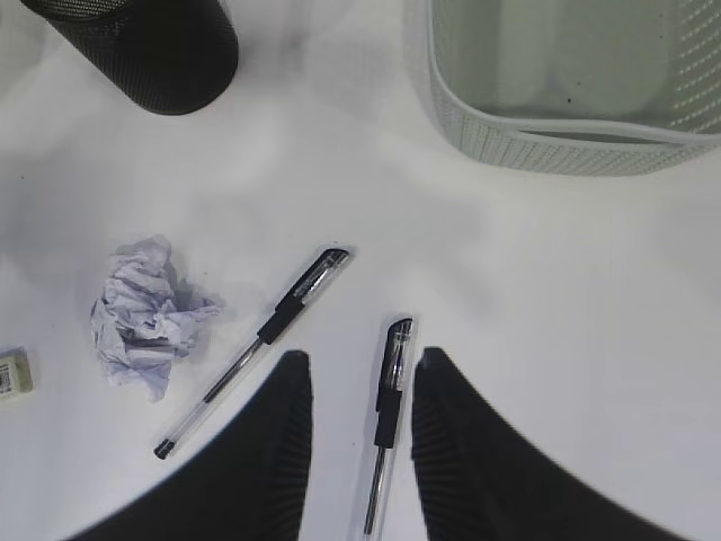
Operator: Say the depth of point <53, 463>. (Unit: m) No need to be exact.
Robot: about 0.31 metres
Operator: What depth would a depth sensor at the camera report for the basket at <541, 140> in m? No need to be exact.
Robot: about 0.24 metres
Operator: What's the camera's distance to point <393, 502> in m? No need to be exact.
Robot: about 0.29 metres
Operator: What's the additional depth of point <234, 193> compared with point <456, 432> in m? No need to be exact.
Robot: about 0.25 metres
